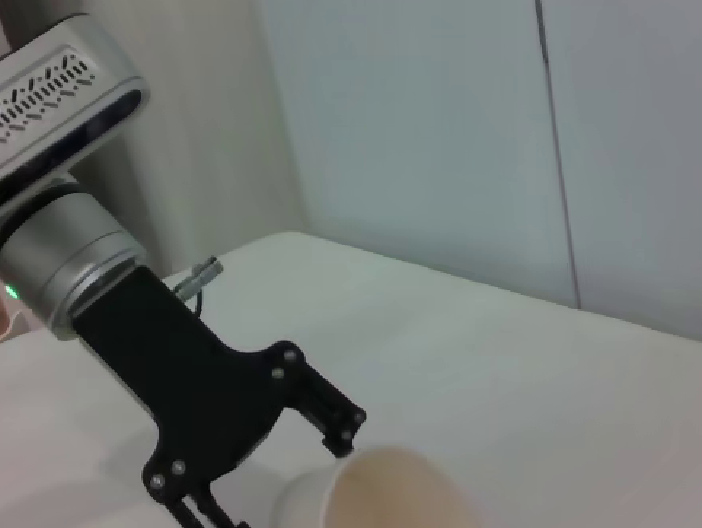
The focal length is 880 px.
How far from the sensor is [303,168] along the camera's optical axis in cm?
95.2

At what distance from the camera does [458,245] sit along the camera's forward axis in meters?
0.780

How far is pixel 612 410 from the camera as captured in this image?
0.547 metres

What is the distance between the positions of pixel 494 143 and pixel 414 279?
0.540ft

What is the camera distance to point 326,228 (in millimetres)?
957

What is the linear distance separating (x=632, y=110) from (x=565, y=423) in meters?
0.206

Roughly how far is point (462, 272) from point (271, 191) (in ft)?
1.880

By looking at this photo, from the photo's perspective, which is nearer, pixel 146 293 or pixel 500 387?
pixel 146 293

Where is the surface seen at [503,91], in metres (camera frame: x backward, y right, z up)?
(-0.662, 0.114, 0.130)

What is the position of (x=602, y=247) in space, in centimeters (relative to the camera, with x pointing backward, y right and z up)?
(-64.3, 18.2, 1.2)

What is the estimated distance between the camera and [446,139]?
0.737 meters

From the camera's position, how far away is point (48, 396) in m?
0.720

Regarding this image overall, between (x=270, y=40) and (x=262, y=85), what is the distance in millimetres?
308

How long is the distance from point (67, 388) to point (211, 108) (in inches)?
29.05

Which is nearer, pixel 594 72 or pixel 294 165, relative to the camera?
pixel 594 72

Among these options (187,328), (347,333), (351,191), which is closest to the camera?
(187,328)

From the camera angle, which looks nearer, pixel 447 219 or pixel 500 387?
pixel 500 387

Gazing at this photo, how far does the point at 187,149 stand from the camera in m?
1.511

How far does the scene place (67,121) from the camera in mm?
339

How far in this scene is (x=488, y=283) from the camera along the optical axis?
76.9 centimetres

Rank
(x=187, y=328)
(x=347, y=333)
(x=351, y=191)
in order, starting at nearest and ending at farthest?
(x=187, y=328), (x=347, y=333), (x=351, y=191)

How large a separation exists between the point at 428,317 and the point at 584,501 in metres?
0.267

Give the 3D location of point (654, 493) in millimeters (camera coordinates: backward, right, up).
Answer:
(-469, 158, -120)
